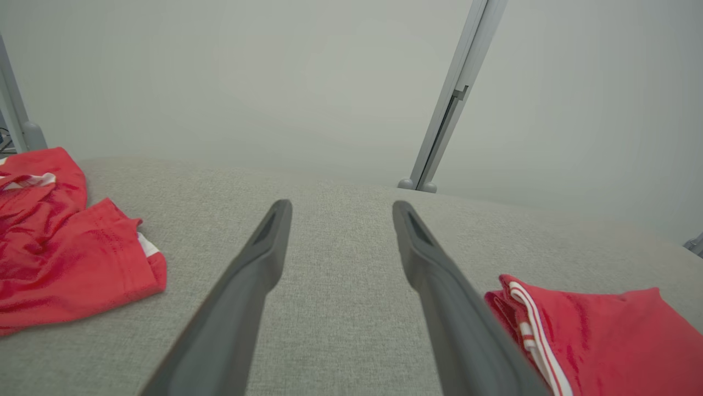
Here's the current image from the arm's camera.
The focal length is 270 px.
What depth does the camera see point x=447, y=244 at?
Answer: 12.2 inches.
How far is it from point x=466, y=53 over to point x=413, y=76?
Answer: 4.8 inches.
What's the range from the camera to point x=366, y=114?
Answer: 25.3 inches.
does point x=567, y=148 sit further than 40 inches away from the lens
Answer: No.
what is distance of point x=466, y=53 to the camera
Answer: 23.0 inches.
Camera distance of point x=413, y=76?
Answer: 23.7 inches.
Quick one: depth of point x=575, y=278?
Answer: 11.7 inches.
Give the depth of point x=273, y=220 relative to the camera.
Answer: 3.6 inches.
